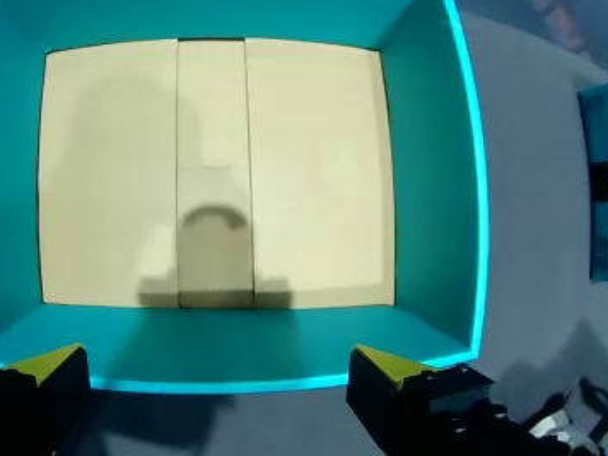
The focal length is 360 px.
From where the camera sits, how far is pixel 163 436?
318 millimetres

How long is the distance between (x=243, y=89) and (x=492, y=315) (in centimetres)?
38.8

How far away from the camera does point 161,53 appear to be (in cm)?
30.2

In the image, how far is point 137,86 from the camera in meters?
0.30

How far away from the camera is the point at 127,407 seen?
30.9cm

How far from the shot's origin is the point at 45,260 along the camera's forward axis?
0.933 ft

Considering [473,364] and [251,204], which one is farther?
[473,364]

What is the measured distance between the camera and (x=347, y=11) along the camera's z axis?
0.924 ft

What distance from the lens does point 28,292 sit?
10.10 inches

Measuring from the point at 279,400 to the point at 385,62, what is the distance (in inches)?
14.38

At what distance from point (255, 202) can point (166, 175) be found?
8.5cm

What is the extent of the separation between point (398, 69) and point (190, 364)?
1.024 feet

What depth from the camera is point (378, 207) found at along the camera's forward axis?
13.94 inches

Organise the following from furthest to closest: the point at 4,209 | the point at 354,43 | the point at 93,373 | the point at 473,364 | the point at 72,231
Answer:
the point at 473,364
the point at 354,43
the point at 72,231
the point at 4,209
the point at 93,373

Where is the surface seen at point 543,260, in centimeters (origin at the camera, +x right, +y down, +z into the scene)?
(33.9, 4.5, 42.2)

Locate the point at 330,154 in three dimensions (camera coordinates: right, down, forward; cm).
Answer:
(2.6, -7.0, 34.2)

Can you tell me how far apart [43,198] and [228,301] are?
8.17 inches

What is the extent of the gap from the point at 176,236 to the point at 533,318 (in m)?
0.47

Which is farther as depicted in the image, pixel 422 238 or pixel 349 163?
pixel 349 163

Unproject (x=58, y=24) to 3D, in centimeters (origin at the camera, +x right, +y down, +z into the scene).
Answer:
(-21.2, -18.8, 23.3)

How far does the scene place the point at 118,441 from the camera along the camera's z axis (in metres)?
0.31

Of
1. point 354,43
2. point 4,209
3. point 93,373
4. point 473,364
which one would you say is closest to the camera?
point 93,373

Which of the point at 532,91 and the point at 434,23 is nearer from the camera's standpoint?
the point at 434,23
